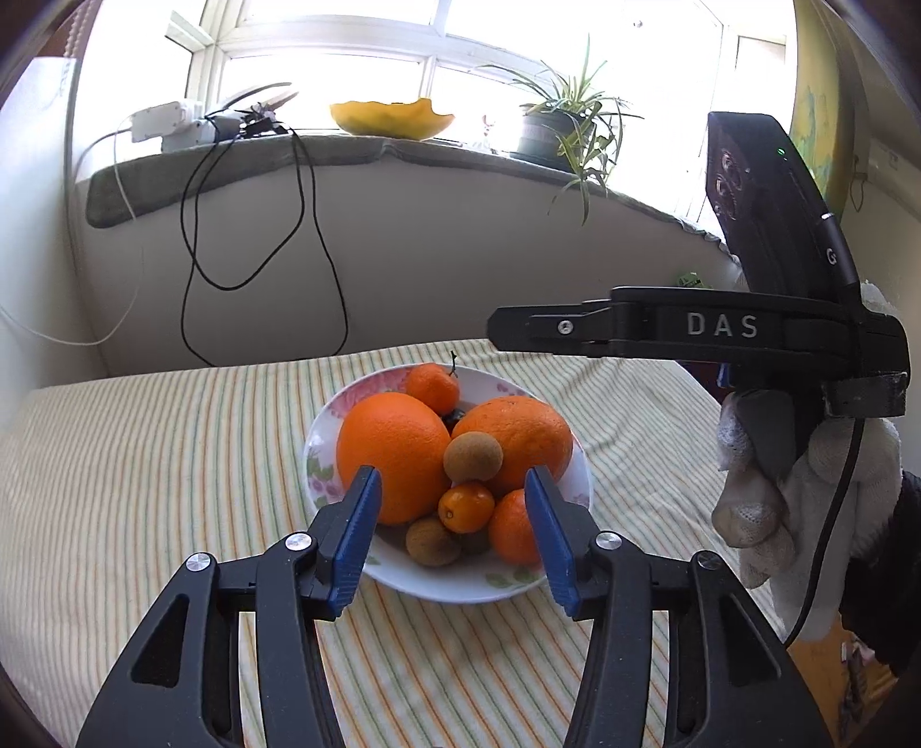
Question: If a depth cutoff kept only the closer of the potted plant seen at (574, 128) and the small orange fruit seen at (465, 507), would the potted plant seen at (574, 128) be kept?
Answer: no

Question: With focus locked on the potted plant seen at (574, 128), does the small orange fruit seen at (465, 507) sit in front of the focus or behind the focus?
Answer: in front of the focus

